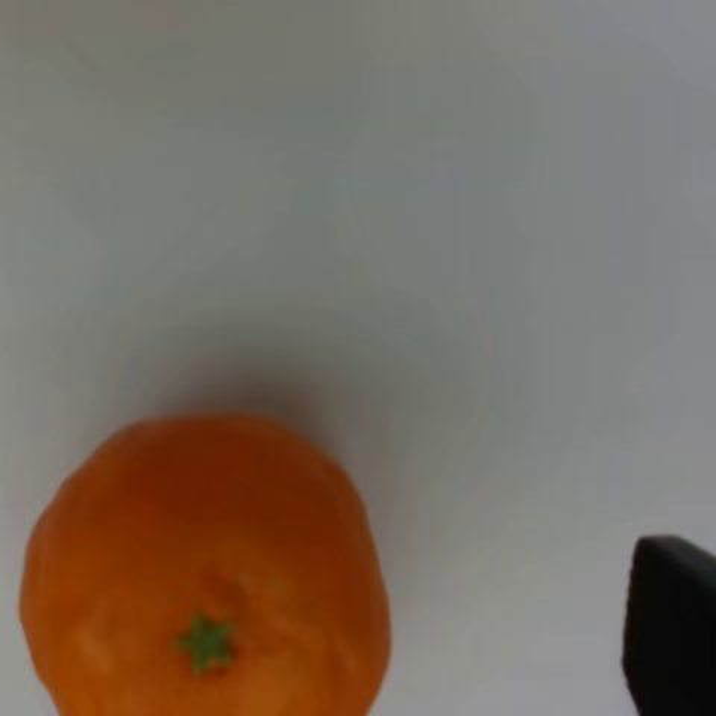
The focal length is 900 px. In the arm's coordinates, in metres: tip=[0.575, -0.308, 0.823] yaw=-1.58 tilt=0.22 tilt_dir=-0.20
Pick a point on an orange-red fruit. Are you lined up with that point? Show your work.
Orange-red fruit: at (217, 518)
Going straight down, the gripper lands at: (249, 471)
Gap right in the image ≈ -0.006 m
Gap up in the image ≈ -0.007 m
Image right, in the arm's axes = (cos(yaw), sin(yaw)) = (cos(-1.58), sin(-1.58)) = (-0.009, -1.000)
Image up, in the arm's axes = (-sin(yaw), cos(yaw)) = (1.000, -0.009)
Move = gap right × image right + gap up × image up = -0.006 × (-0.009, -1.000) + (-0.007) × (1.000, -0.009) = (-0.007, 0.006) m
Target = tip + move = (0.575, -0.308) + (-0.007, 0.006) = (0.568, -0.302) m
Length of the move = √((-0.007)² + 0.006²) = 0.009 m
Lined up (within 0.02 m)? 0.009 < 0.02, so yes
